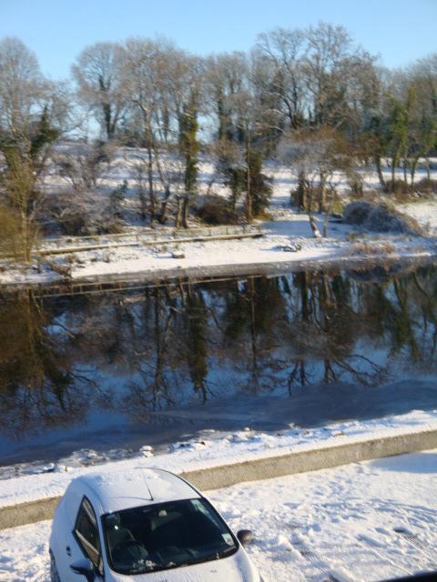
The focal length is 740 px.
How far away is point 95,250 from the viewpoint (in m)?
41.0

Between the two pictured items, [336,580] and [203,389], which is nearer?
[336,580]

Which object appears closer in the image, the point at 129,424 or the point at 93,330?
the point at 129,424

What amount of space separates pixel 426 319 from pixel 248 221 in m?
25.6

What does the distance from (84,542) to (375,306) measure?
75.7ft

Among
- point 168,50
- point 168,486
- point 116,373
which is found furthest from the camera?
point 168,50

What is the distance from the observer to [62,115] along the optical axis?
47281mm

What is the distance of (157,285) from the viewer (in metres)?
34.4

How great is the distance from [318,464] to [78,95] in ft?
141

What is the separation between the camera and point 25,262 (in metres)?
37.2

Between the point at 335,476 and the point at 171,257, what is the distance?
100 feet

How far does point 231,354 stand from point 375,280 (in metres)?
15.9

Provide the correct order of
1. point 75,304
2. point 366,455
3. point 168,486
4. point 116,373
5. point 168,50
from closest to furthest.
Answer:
point 168,486, point 366,455, point 116,373, point 75,304, point 168,50

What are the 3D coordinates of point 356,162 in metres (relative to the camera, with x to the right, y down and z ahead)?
(8.65, -8.08, 46.22)

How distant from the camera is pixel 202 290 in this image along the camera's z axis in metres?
32.5

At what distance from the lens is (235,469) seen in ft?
33.2

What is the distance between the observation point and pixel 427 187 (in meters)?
57.4

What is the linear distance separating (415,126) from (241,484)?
58.3 m

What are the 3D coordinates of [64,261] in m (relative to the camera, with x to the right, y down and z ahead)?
(-8.12, -1.56, 38.78)

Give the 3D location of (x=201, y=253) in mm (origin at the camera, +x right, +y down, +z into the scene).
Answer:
(-948, -2127, 41500)

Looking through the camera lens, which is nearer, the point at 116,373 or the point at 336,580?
the point at 336,580

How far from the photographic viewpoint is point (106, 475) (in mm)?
6832

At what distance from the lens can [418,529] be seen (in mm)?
8234
